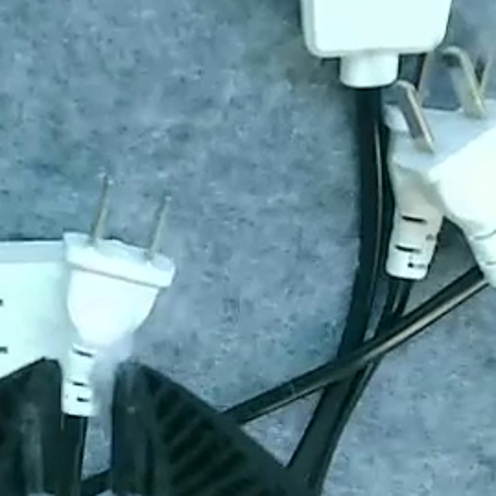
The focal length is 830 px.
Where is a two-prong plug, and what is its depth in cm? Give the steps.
Pixel: (118, 279)
Endpoints: (67, 296), (155, 296)
Size in the image = 155 − 67 = 88 px
True size ≈ 1.8 cm
Depth = focal length × true size ÷ size in the image = 830 × 1.8 ÷ 88 = 17.0 cm
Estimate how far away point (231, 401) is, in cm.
21.5
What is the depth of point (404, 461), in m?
0.218
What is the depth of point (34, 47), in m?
0.189
